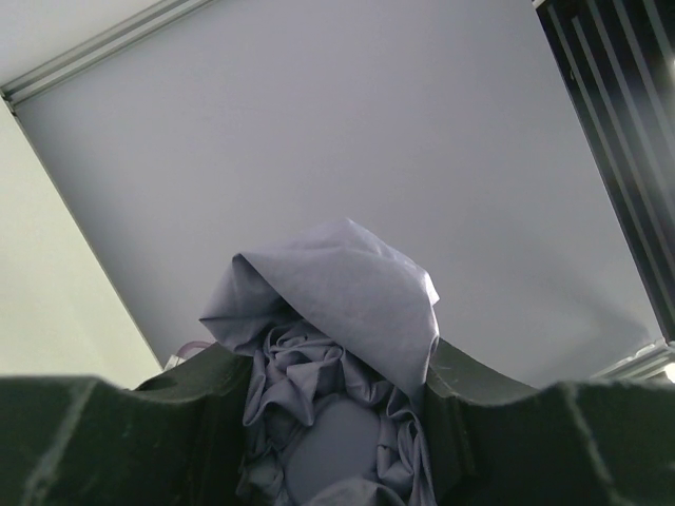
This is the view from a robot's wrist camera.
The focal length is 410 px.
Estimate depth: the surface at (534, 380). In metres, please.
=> 0.849 m
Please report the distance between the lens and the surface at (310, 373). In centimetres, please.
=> 9.0 cm
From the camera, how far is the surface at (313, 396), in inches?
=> 3.5 in
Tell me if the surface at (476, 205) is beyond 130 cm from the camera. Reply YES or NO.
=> NO
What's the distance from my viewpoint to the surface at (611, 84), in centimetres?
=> 215.2 cm
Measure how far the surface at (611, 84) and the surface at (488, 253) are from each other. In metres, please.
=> 1.971 m
